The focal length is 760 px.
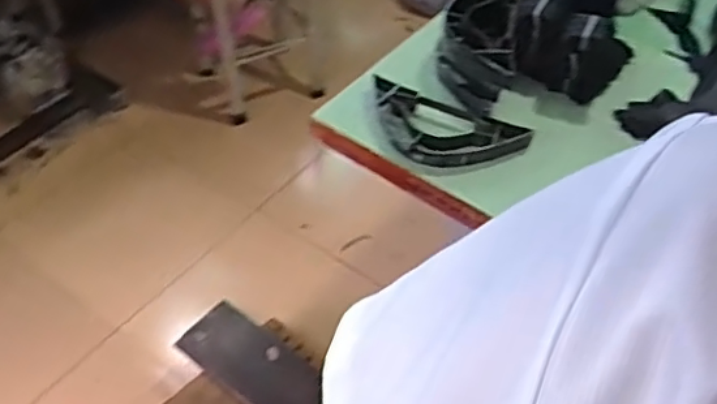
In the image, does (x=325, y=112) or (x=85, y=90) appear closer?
(x=325, y=112)

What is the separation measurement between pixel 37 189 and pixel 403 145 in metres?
1.369

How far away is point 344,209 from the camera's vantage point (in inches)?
81.63

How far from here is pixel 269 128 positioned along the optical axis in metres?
2.327

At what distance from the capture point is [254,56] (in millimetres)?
2491

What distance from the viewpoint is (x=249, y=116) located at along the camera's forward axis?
2.298m

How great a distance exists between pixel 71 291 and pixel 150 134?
50.0 cm

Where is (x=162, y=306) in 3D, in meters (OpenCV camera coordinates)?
(-0.500, 0.267, 1.939)

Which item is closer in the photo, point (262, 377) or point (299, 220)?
point (262, 377)

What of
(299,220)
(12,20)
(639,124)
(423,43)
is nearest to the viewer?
(639,124)

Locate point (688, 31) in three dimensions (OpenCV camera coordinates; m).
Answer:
(0.593, -0.305, 1.365)

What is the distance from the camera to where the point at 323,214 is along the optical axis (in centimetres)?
206.8

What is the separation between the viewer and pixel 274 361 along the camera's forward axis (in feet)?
5.378

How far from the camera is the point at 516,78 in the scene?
1.189 m

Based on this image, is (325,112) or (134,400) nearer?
(325,112)

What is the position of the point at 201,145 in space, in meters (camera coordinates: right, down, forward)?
(-0.473, -0.171, 2.290)

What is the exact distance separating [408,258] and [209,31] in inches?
36.08

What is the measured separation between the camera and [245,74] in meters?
2.408

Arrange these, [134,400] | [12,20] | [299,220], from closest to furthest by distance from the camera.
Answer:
[134,400] < [299,220] < [12,20]

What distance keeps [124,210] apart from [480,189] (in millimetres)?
1404

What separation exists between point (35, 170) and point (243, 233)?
63.7cm

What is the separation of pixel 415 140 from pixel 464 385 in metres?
0.889

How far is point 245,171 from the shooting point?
2.356m
